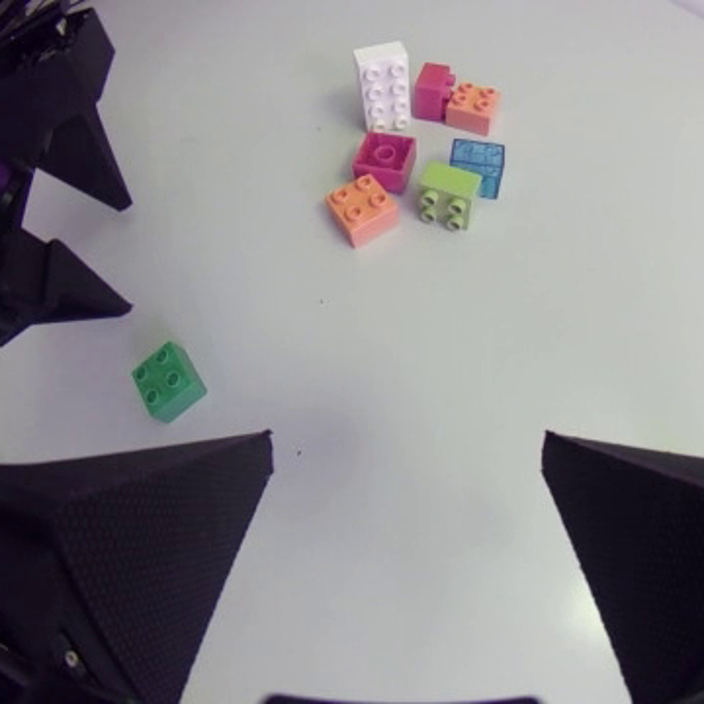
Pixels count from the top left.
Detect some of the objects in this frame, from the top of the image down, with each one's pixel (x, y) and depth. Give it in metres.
1. white toy block: [382, 69]; 0.240 m
2. magenta toy block: [435, 83]; 0.267 m
3. orange toy block: [472, 108]; 0.274 m
4. magenta toy block: [390, 159]; 0.256 m
5. translucent blue toy block: [484, 159]; 0.243 m
6. green toy block: [446, 192]; 0.234 m
7. orange toy block: [362, 208]; 0.241 m
8. green toy block: [167, 382]; 0.206 m

